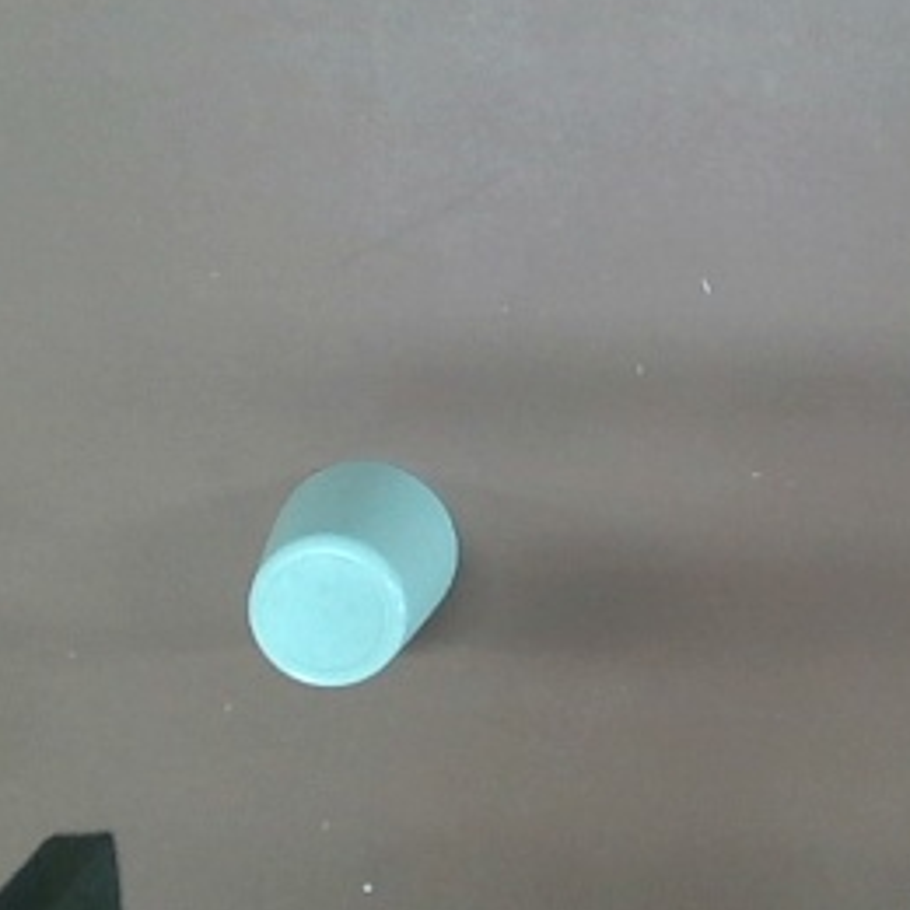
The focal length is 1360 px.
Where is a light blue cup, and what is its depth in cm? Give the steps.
Location: (358, 561)
Opposite edges: (278, 526), (421, 621)
Apparent span = sqrt((421 - 278)^2 + (621 - 526)^2) = 172 px
Physical span ≈ 6.3 cm
Depth = focal length * physical span / apparent span = 1360 * 6.3 / 172 = 49.8 cm
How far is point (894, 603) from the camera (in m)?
0.562
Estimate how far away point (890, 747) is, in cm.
57.2
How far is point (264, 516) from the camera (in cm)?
56.2
